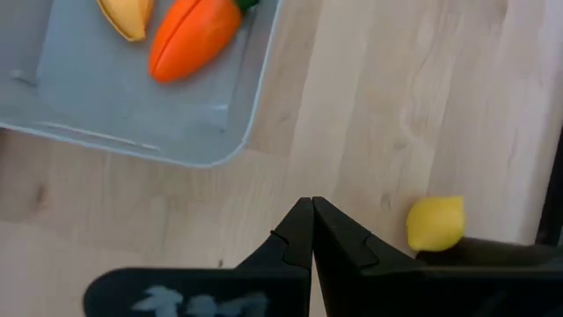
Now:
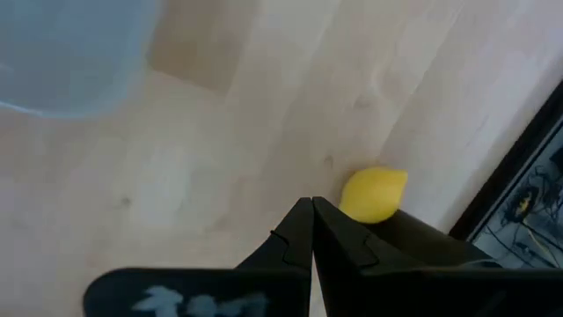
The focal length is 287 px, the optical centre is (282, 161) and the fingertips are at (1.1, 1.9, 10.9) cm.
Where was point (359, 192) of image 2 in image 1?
[420, 223]
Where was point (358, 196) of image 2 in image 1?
[420, 227]
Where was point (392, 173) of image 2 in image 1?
[446, 199]
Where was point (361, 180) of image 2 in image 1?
[419, 211]
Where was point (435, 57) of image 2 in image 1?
[447, 97]
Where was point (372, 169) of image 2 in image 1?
[426, 200]
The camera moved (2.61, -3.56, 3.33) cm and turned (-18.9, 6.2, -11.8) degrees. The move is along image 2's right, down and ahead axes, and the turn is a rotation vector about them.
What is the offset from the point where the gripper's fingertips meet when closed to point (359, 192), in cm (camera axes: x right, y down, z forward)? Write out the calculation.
Match in image 1: (420, 223)
Lens distortion: small
Without the rotation = (420, 223) rotated by (18.9, -6.2, 11.8) degrees = (375, 149)
Parallax in y = 149 − 192 = -43 px
Pixels from centre = 149 − 161 = -12 px
Depth = (focal length × move down − pixels from centre × move ahead) / parallax = (287 × (-3.56) − (-12) × 3.33) / (-43) = (-1021.72 − (-39.96)) / (-43) = -981.76 / (-43) = 22.8 cm
Right of the camera = (x − centre x) × depth / focal length = (359 − 282) × 22.8 / 287 = 6.1 cm
Down from the camera = (y − centre y) × depth / focal length = (192 − 161) × 22.8 / 287 = 2.5 cm
Offset = (right, down, depth) − fingertips = (6.1, 2.5, 22.8) − (1.1, 1.9, 10.9) = (5.0, 0.6, 11.9) cm
Between the fingers? no
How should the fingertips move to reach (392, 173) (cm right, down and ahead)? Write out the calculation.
Match in image 1: (446, 199)
Lens distortion: small
Without the rotation = (446, 199) rotated by (18.9, -6.2, 11.8) degrees = (405, 133)
Parallax in y = 133 − 173 = -40 px
Pixels from centre = 133 − 161 = -28 px
Depth = (focal length × move down − pixels from centre × move ahead) / parallax = (287 × (-3.56) − (-28) × 3.33) / (-40) = (-1021.72 − (-93.24)) / (-40) = -928.48 / (-40) = 23.2 cm
Right of the camera = (x − centre x) × depth / focal length = (392 − 282) × 23.2 / 287 = 8.9 cm
Down from the camera = (y − centre y) × depth / focal length = (173 − 161) × 23.2 / 287 = 1.0 cm
Offset = (right, down, depth) − fingertips = (8.9, 1.0, 23.2) − (1.1, 1.9, 10.9) = (7.8, -0.9, 12.3) cm
Between the fingers? no
